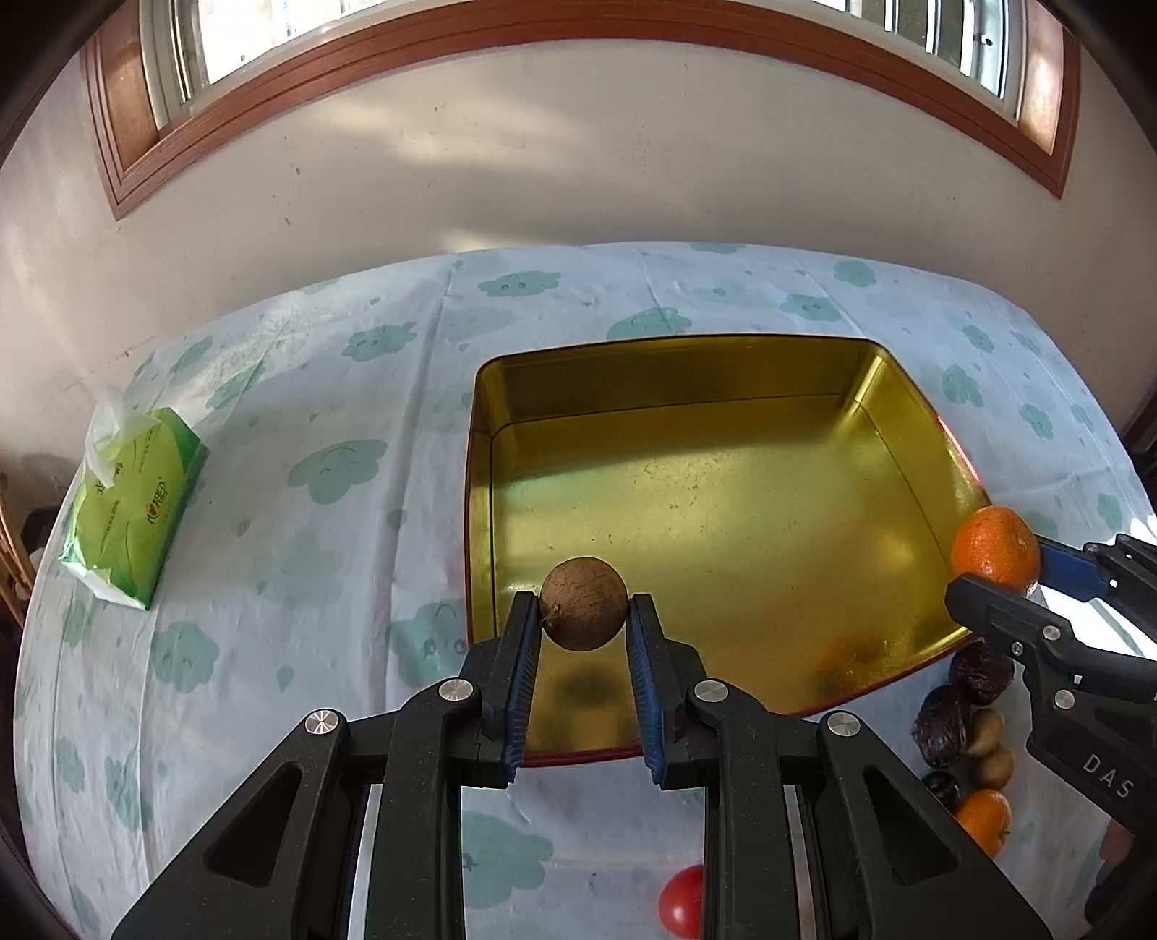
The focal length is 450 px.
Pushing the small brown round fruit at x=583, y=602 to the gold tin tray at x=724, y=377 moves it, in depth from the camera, farther
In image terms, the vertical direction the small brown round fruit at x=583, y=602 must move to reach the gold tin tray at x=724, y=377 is up.
